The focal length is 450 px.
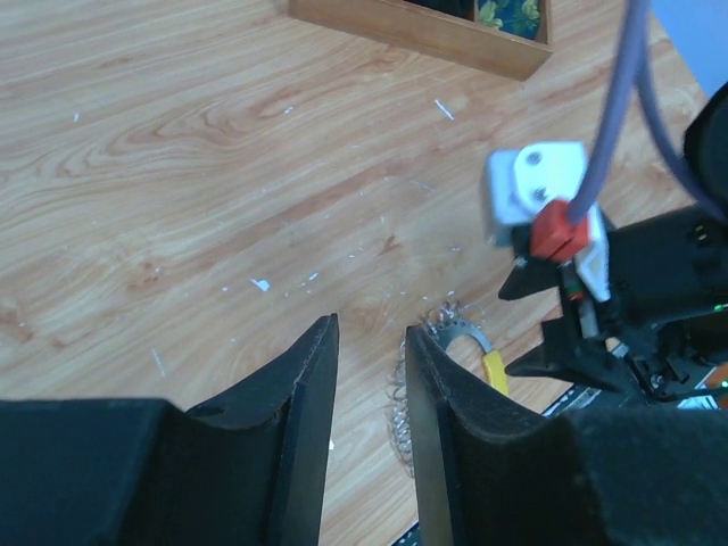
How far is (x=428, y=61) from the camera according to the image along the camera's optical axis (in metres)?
0.453

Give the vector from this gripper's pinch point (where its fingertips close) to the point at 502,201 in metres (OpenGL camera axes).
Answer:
(0.058, 0.051, -0.043)

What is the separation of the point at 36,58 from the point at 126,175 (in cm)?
11.4

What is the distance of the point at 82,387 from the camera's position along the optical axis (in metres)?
0.303

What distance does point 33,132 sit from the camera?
0.328m

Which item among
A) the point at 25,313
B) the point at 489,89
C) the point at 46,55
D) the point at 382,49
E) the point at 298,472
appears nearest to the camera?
the point at 298,472

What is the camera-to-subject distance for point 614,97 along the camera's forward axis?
0.471 ft

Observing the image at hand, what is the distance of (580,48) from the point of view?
0.527 metres

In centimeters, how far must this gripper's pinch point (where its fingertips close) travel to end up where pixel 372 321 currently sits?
22.7

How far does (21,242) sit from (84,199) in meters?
0.051

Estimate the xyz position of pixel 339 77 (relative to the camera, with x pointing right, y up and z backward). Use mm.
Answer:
(-30, 188, -417)

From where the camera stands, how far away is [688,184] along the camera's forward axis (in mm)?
160

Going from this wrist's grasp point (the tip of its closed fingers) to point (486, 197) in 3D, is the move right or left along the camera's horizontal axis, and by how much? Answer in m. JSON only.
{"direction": "right", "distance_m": 0.053}

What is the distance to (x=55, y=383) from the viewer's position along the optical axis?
0.299 meters

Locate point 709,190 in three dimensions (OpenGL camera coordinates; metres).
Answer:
(0.119, 0.031, -0.155)

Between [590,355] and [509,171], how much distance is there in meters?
0.104

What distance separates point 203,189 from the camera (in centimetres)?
35.7

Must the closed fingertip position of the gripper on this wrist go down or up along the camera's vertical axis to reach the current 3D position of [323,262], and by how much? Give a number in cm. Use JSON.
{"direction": "up", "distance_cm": 3.1}

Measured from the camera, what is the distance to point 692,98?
57.0cm

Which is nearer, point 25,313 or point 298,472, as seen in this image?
point 298,472

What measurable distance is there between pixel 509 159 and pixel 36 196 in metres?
0.328

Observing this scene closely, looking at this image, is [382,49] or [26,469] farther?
[382,49]

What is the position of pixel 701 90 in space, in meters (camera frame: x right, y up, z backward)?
(0.436, 0.246, -0.579)

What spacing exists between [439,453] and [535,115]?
19.19 inches

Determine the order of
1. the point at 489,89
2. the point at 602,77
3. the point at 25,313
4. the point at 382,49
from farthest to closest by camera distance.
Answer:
the point at 602,77, the point at 489,89, the point at 382,49, the point at 25,313

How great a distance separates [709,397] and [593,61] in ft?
1.321
